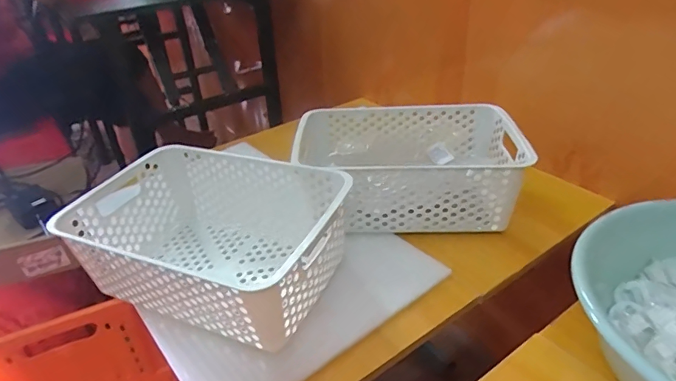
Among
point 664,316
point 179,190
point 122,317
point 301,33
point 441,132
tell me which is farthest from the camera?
point 301,33

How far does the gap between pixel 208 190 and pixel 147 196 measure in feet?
0.274

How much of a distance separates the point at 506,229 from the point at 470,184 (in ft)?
0.330

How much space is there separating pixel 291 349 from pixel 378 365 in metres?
0.091

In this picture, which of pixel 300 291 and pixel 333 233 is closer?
pixel 300 291

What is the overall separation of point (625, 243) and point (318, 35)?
99.9 cm

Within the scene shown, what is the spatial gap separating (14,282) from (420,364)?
76.3 centimetres

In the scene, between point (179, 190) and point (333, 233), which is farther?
point (179, 190)

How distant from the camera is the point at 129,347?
912 millimetres

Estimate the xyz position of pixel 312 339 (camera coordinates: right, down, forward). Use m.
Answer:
(-0.028, 0.159, 0.499)

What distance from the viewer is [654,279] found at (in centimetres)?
51.1

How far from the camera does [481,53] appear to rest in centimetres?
83.7

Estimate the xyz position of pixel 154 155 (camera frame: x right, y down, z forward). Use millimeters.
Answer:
(-254, -48, 647)

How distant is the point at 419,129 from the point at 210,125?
4.103 feet

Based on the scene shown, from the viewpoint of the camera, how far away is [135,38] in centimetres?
143.2

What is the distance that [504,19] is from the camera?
32.01 inches

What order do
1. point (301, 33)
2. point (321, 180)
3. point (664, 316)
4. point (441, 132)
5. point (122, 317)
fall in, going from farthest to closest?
point (301, 33)
point (122, 317)
point (441, 132)
point (321, 180)
point (664, 316)

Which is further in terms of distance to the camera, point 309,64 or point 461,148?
point 309,64

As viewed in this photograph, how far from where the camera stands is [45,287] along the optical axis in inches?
33.86

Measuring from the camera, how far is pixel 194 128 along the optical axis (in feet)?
5.793

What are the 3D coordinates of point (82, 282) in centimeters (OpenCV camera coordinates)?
(-48.8, 17.5, 89.3)

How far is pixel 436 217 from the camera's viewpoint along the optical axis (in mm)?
622

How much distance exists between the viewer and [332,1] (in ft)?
3.998
